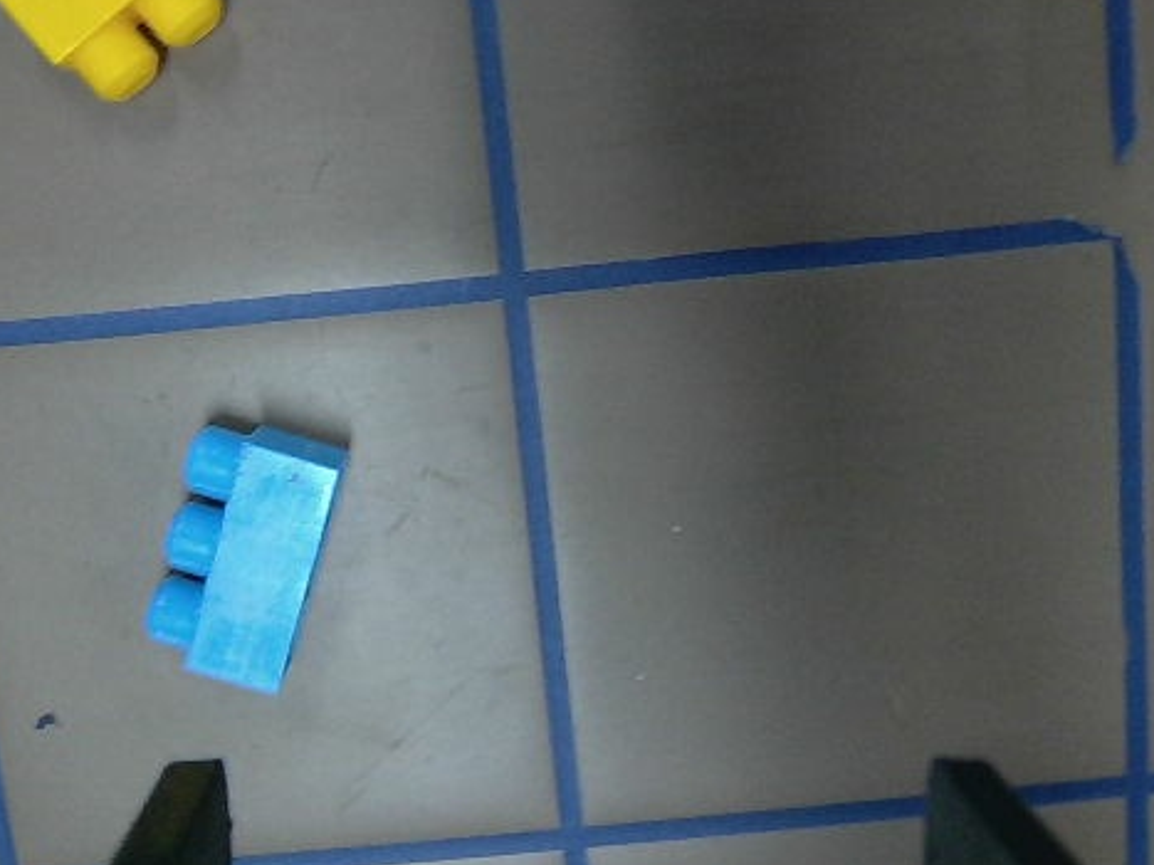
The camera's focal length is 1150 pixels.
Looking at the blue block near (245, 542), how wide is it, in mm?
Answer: 58
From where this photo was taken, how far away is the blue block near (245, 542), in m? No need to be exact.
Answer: 0.43
